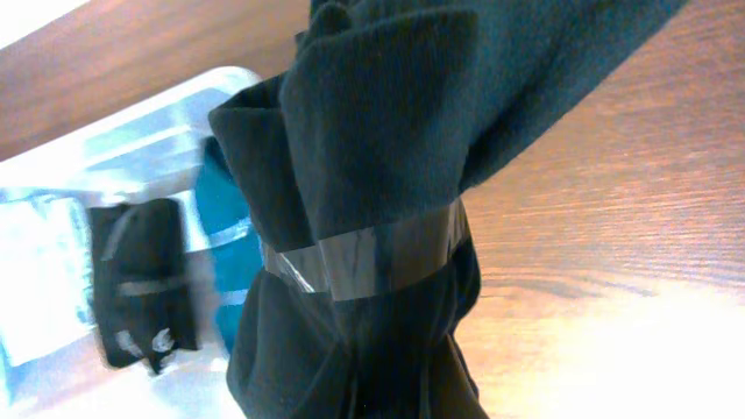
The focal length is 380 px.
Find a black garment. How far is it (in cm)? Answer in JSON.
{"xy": [143, 312], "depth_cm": 39.3}
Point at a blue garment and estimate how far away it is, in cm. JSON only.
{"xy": [221, 201], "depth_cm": 33.2}
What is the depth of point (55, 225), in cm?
51.5
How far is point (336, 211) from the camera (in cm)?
8.0
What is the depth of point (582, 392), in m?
0.289
